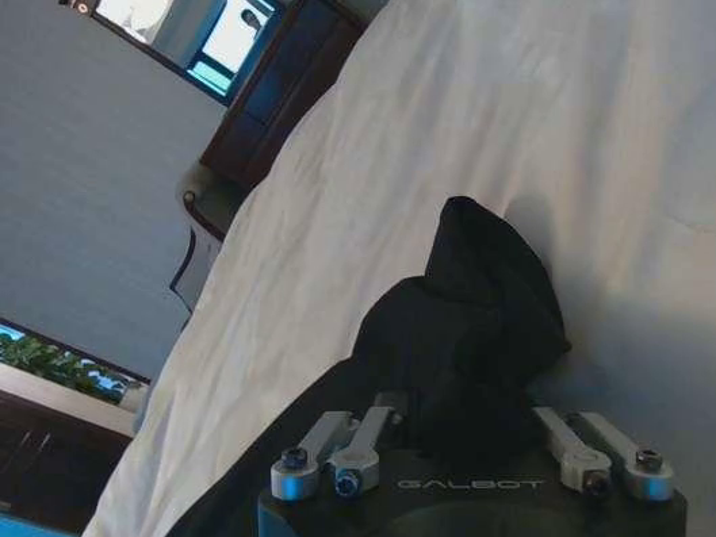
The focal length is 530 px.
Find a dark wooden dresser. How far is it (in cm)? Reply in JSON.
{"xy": [317, 34], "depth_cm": 270.7}
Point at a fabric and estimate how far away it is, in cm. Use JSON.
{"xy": [657, 112], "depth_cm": 21.2}
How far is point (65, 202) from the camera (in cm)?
348.3
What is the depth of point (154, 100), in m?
3.232
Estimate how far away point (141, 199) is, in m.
3.538
